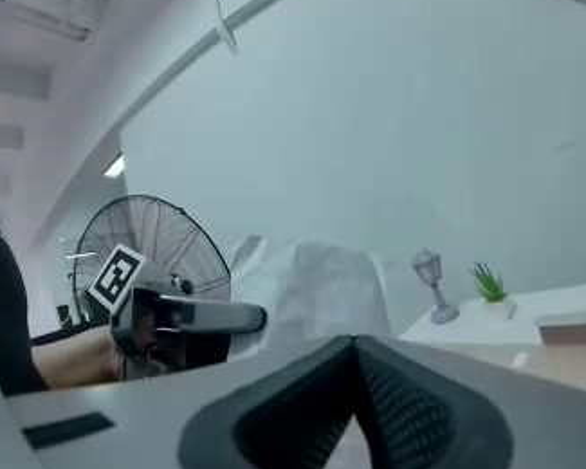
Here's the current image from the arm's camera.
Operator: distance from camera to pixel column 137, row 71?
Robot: That's 55.9 in.
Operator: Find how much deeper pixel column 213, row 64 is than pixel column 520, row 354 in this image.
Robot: About 32.2 in further away.
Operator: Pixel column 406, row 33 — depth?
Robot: Its depth is about 27.3 in.
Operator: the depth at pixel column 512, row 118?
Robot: 22.6 in from the camera.
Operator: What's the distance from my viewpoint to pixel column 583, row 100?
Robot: Pixel column 583, row 100 sits about 17.4 in away.
